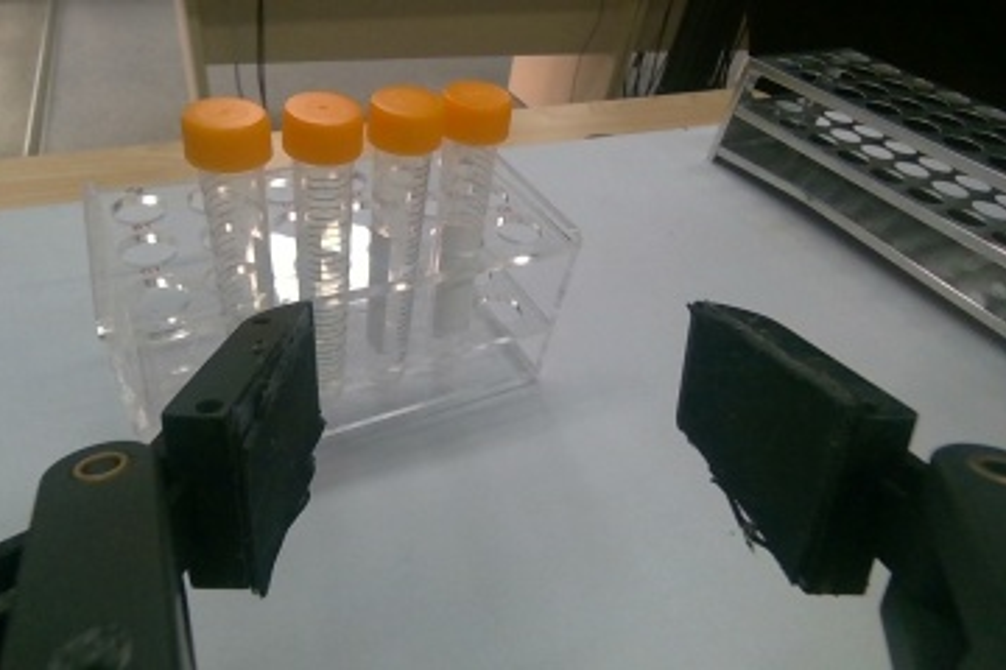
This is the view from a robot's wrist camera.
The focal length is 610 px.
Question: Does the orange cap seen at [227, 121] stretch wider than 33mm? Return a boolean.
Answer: false

